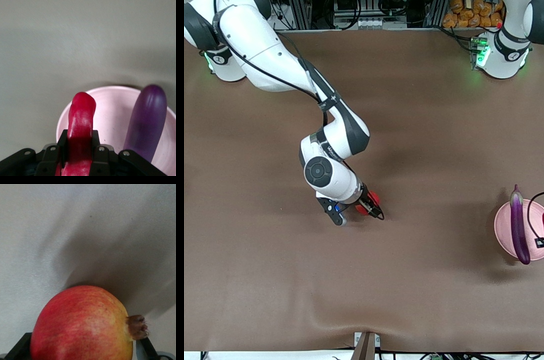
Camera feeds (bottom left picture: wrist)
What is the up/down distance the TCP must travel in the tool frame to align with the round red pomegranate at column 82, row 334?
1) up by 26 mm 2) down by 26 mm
1
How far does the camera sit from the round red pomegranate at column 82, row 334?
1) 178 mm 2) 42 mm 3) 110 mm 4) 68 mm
3
